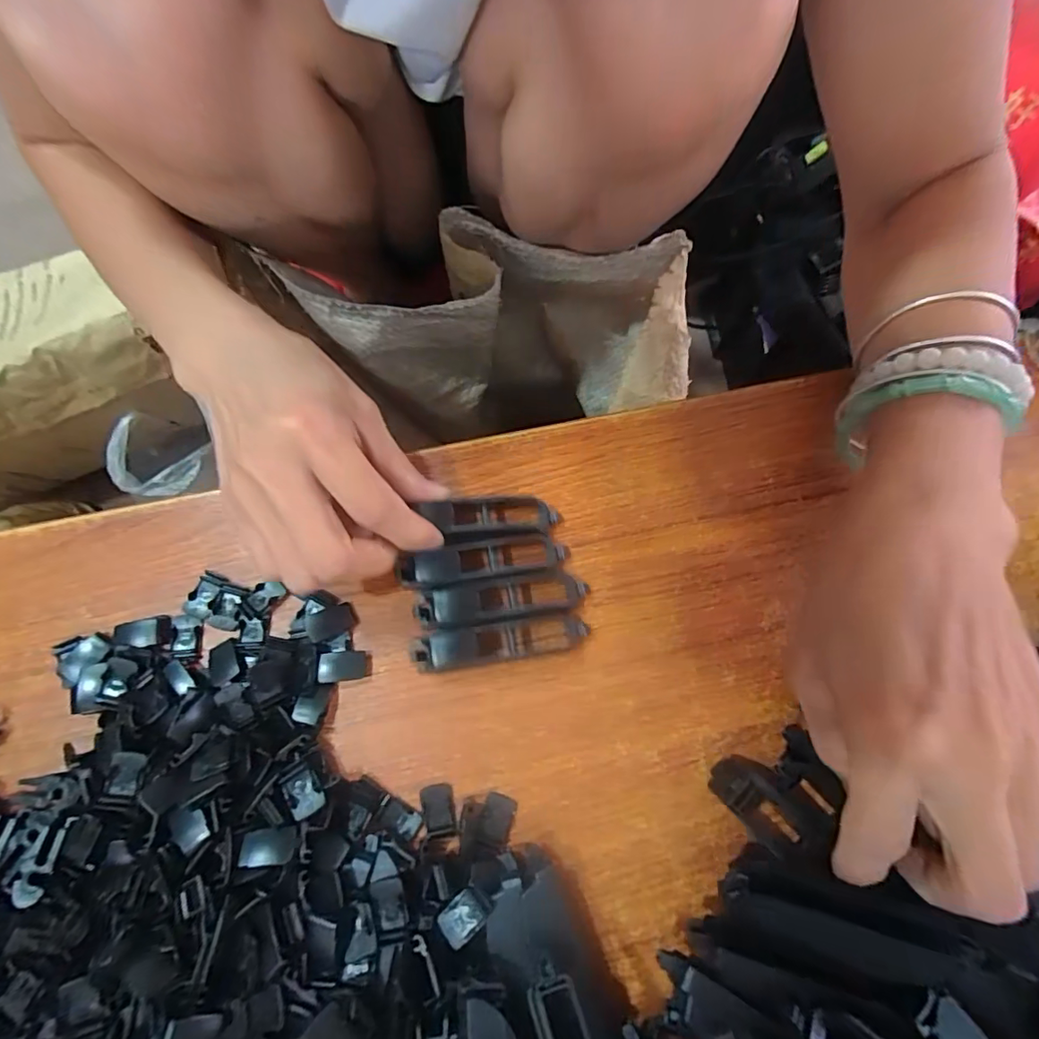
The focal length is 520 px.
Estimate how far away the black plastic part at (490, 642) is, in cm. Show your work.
Opposite edges: (413, 654), (588, 630)
Physical size ≈ 7.8 cm
Size in pixels = sqrt((588 - 413)^2 + (654 - 630)^2) = 177 px
Distance from the camera = focal length * physical size / size in pixels = 520 * 7.8 / 177 = 22.9 cm
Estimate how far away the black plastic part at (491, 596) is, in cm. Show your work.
Opposite edges: (415, 613), (587, 586)
Physical size ≈ 7.9 cm
Size in pixels = sqrt((587 - 415)^2 + (613 - 586)^2) = 174 px
Distance from the camera = focal length * physical size / size in pixels = 520 * 7.9 / 174 = 23.6 cm
